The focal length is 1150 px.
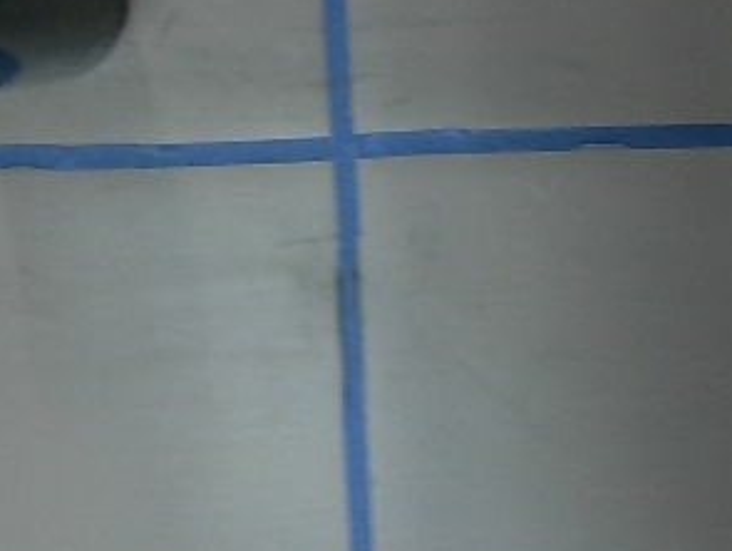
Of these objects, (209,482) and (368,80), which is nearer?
(368,80)

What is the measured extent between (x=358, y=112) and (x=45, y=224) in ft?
0.458

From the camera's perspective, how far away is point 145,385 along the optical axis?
0.502 meters

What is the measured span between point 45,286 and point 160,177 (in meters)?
0.068

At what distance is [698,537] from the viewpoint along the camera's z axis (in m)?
0.500

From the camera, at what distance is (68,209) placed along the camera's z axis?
48.9cm

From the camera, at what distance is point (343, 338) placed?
1.615 ft

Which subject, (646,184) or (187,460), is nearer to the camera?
(646,184)

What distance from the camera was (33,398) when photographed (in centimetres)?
50.7

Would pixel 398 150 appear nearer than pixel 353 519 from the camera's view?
Yes

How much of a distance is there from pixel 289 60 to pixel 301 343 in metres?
0.120

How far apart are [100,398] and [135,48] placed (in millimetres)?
150

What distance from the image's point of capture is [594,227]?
0.475 meters

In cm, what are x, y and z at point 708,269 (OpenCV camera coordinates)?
(14.4, -0.2, 47.6)

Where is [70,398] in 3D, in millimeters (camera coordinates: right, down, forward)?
(-126, 52, 506)

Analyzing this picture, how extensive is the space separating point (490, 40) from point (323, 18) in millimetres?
69

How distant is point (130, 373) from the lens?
0.502 meters

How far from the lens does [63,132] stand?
0.483m

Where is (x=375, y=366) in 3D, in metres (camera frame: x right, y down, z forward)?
(0.004, 0.038, 0.494)

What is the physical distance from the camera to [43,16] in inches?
14.78

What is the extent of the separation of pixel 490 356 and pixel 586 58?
0.132m
